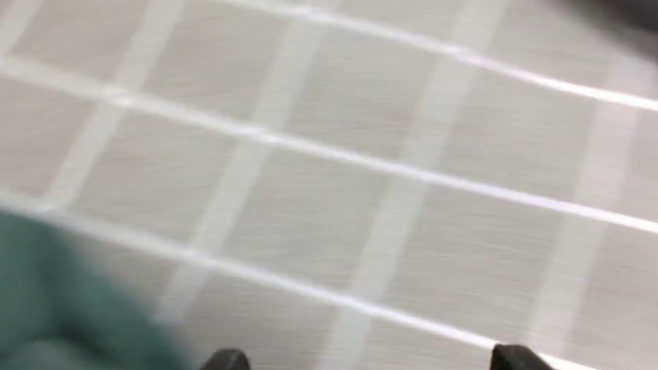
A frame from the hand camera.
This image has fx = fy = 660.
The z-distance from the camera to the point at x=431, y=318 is 6 inches.
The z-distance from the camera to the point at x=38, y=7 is 8 inches.
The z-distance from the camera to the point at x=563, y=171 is 7 inches.
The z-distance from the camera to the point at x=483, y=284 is 6 inches.
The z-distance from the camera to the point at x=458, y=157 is 7 inches.
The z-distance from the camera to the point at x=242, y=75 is 8 inches.
